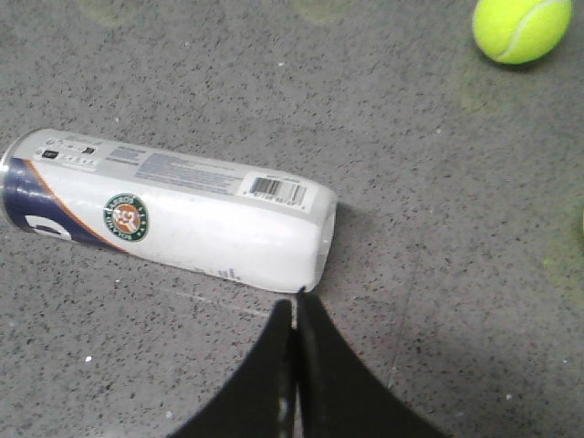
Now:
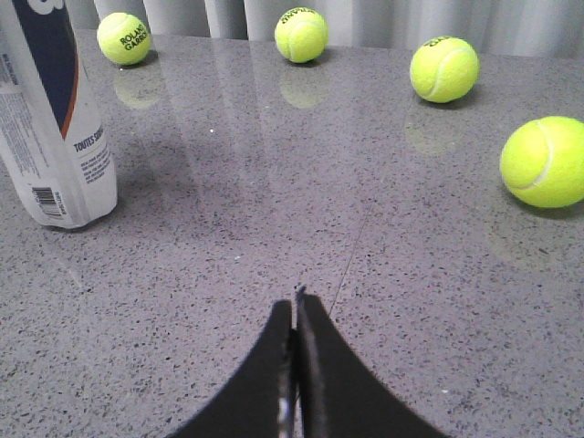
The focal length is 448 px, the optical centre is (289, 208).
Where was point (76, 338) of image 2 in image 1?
out of view
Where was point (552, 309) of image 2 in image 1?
out of view
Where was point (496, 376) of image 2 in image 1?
out of view
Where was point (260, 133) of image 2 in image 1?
[276, 120]
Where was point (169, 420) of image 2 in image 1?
out of view
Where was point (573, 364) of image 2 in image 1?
out of view
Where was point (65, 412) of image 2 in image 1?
out of view
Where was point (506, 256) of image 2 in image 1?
[578, 345]
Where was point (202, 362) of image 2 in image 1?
out of view
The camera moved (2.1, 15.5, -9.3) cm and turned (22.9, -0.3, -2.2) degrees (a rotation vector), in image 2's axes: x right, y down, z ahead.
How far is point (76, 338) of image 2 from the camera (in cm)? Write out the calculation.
Same point in image 1: out of view, so can't triangulate
Depth: about 28.2 cm
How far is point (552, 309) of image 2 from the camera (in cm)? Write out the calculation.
Same point in image 1: out of view, so can't triangulate
Depth: about 27.4 cm
